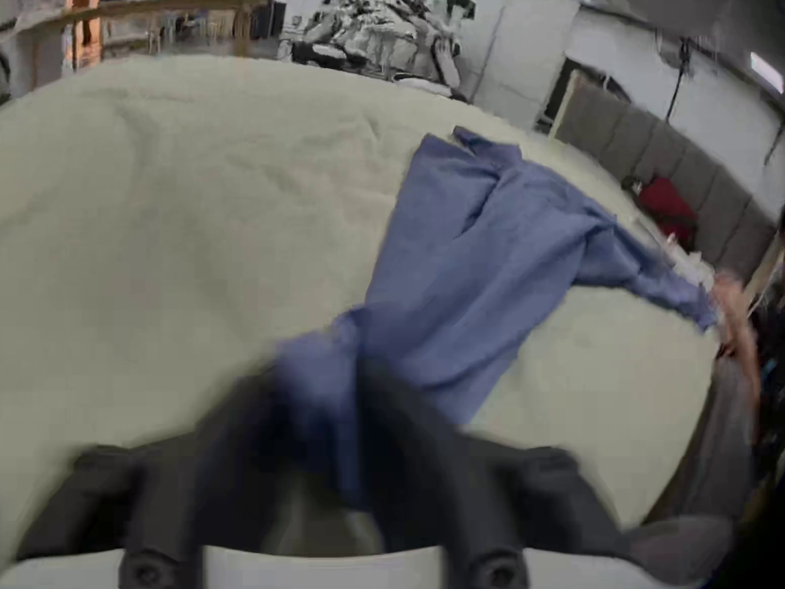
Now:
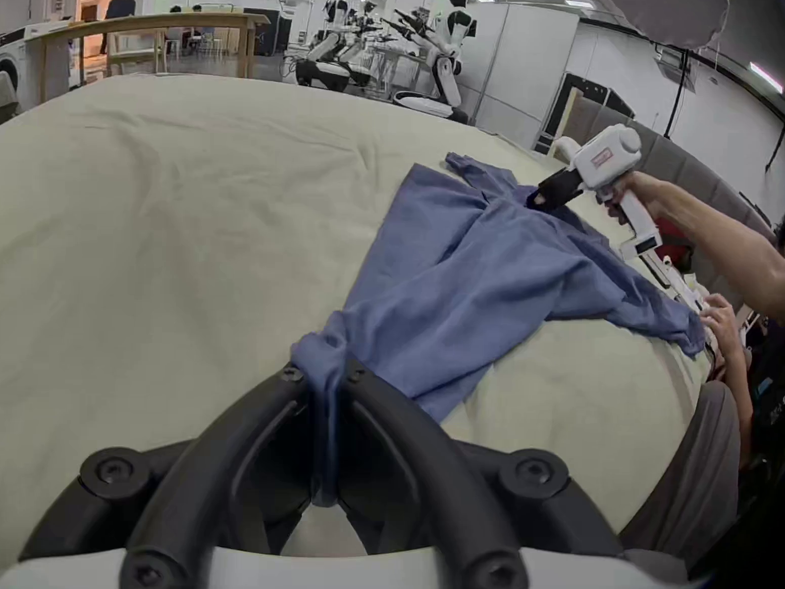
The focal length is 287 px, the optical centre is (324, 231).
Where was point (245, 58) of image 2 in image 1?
[240, 42]
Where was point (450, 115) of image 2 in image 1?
[449, 96]
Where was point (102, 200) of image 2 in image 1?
[100, 173]
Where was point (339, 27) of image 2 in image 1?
[335, 9]
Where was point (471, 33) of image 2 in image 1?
[470, 16]
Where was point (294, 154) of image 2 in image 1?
[301, 125]
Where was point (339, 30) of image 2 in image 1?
[335, 12]
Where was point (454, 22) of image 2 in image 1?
[453, 4]
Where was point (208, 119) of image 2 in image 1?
[209, 94]
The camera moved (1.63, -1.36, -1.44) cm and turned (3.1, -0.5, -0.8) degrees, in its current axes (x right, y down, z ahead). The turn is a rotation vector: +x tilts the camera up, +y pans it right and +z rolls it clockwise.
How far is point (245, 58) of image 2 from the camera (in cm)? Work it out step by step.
In image 1: (240, 42)
Lens distortion: too large to triangulate
Depth by eye ≈ 146.3 cm
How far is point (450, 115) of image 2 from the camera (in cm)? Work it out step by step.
In image 1: (449, 96)
Lens distortion: too large to triangulate
Depth by eye ≈ 227.5 cm
